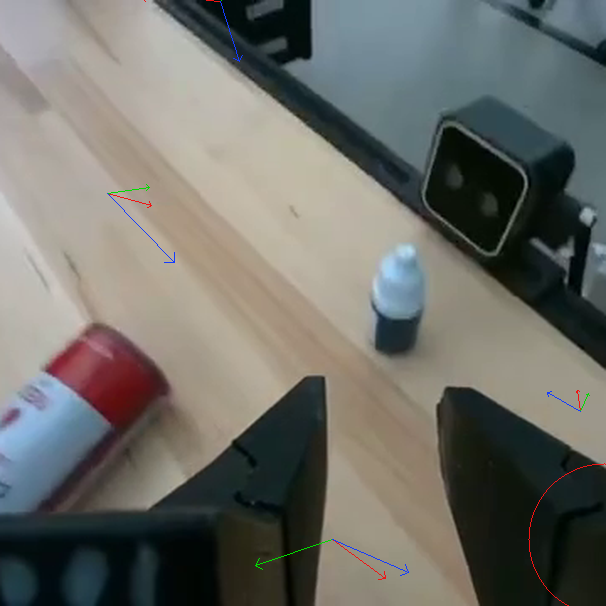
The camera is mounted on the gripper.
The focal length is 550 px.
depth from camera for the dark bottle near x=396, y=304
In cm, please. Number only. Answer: 17.8
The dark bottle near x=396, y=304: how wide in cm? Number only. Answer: 1.8
